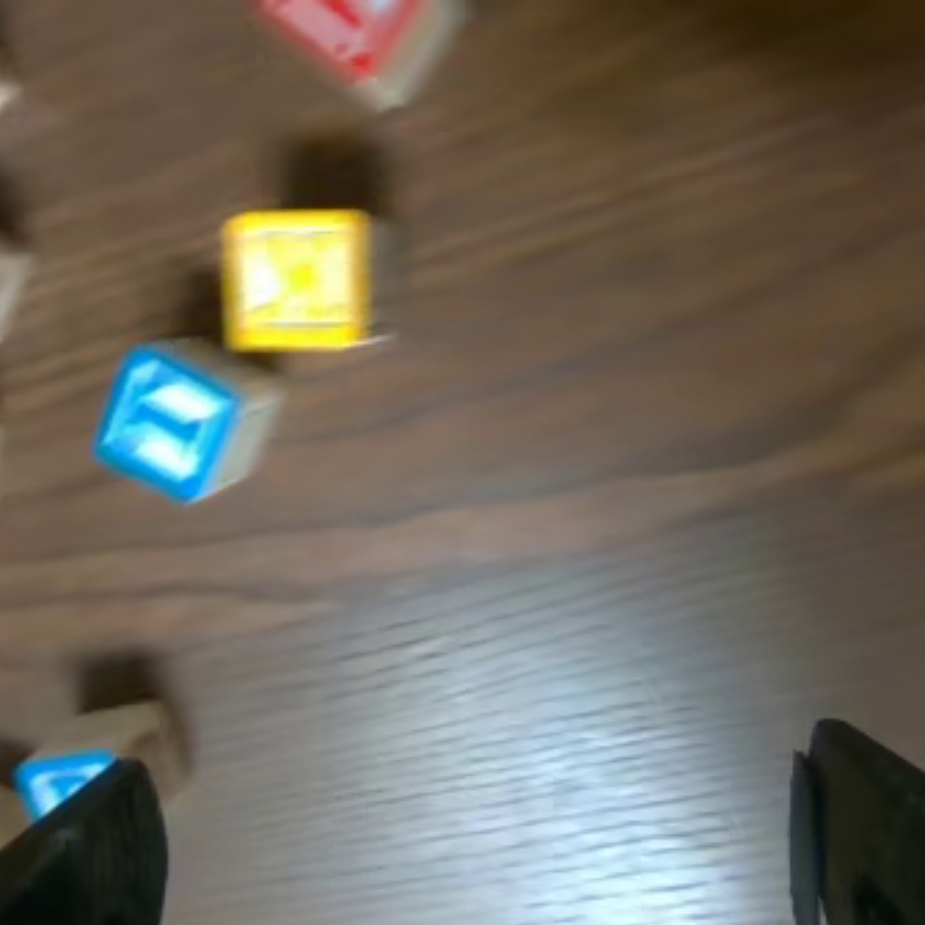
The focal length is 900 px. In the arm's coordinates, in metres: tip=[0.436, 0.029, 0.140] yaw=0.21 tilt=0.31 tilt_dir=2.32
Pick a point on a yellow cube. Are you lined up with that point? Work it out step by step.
Yellow cube: pixel (295, 251)
Where the gripper would land: (550, 534)
Gap right in the picture: about -0.056 m
Gap up in the picture: about 0.071 m
Picture right, in the arm's axes = (cos(yaw), sin(yaw)) = (cos(0.21), sin(0.21)) = (0.978, 0.208)
Picture up, in the arm's axes = (-sin(yaw), cos(yaw)) = (-0.208, 0.978)
Move = gap right * picture right + gap up * picture up = -0.056 * (0.978, 0.208) + 0.071 * (-0.208, 0.978) = (-0.070, 0.058) m
Goal = tip + move = (0.436, 0.029) + (-0.070, 0.058) = (0.366, 0.087) m
Distance to move = sqrt((-0.070)^2 + 0.058^2) = 0.091 m
Lined up (within 0.02 m)? 0.091 >= 0.02, so no
